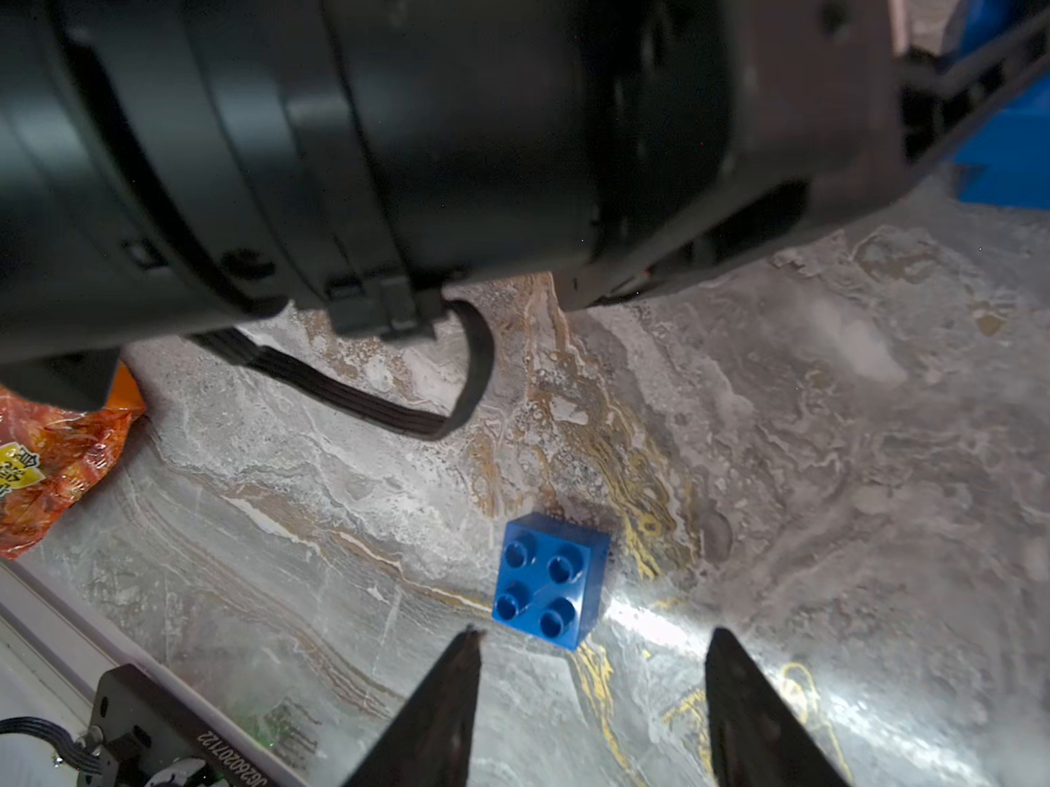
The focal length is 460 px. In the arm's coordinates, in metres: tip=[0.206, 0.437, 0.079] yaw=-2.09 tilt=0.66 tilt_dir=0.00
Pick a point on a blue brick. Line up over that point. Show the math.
Blue brick: pixel (548, 581)
Where the gripper would land: (657, 576)
Offset right in the picture ≈ -0.031 m
Offset up in the picture ≈ 0.001 m
Picture right, in the arm's axes = (cos(yaw), sin(yaw)) = (cos(-2.09), sin(-2.09)) = (-0.496, -0.868)
Picture up, in the arm's axes = (-sin(yaw), cos(yaw)) = (0.868, -0.496)
Move = offset right × picture right + offset up × picture up = -0.031 × (-0.496, -0.868) + 0.001 × (0.868, -0.496) = (0.016, 0.026) m
Target = tip + move = (0.206, 0.437) + (0.016, 0.026) = (0.222, 0.463) m
Length of the move = √(0.016² + 0.026²) = 0.031 m
Already lined up (within 0.02 m)? 0.031 ≥ 0.02, so no
